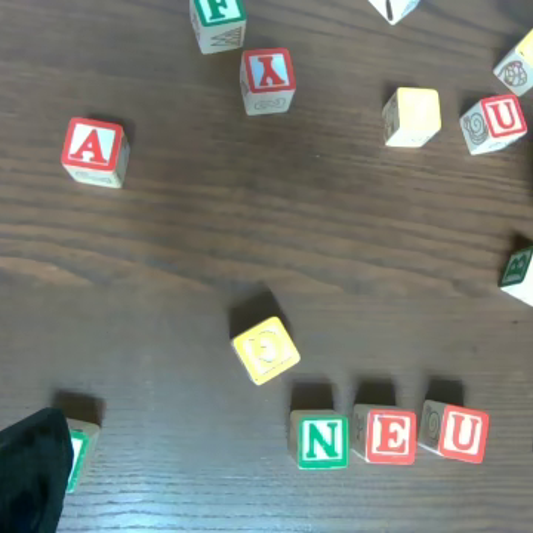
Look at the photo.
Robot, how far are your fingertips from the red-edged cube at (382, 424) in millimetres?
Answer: ~205 mm
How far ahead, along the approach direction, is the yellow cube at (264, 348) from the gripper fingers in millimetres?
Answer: ~158 mm
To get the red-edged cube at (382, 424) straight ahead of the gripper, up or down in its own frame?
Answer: down
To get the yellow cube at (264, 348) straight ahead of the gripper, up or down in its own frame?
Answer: down
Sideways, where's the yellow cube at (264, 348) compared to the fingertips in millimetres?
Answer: 20 mm left
